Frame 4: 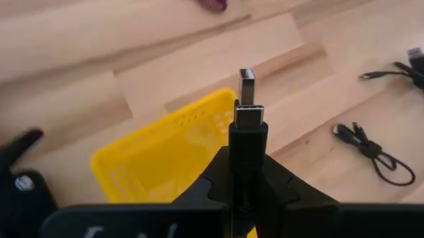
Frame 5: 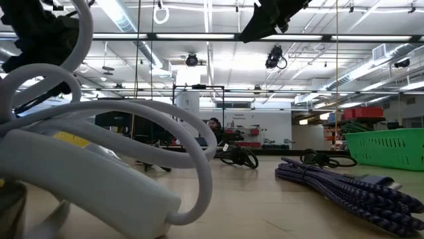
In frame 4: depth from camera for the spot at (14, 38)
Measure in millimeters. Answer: Looks like 194 millimetres.
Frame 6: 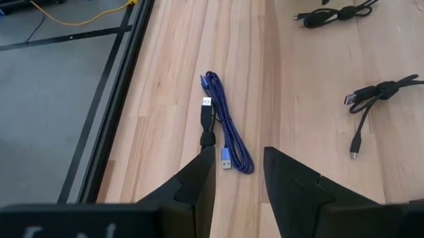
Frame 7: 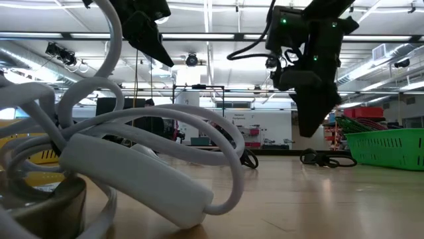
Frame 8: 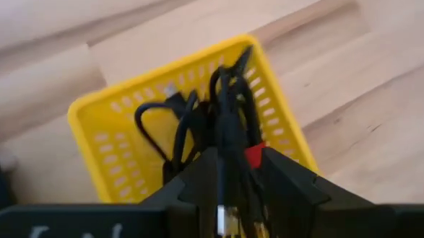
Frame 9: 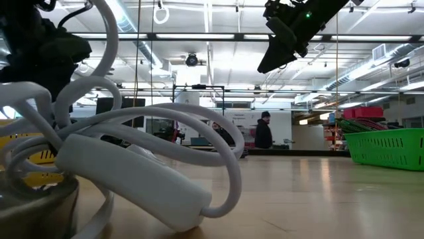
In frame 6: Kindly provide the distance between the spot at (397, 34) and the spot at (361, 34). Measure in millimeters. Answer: Around 43 millimetres.
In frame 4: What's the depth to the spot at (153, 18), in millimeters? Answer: I'd say 225 millimetres.
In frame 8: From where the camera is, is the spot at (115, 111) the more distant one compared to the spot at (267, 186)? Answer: yes
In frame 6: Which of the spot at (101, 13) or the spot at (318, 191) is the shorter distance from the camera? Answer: The spot at (318, 191) is closer.
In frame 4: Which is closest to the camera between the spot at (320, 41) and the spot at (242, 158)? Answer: The nearer one is the spot at (242, 158).
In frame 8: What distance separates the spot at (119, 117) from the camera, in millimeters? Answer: Roughly 154 millimetres.
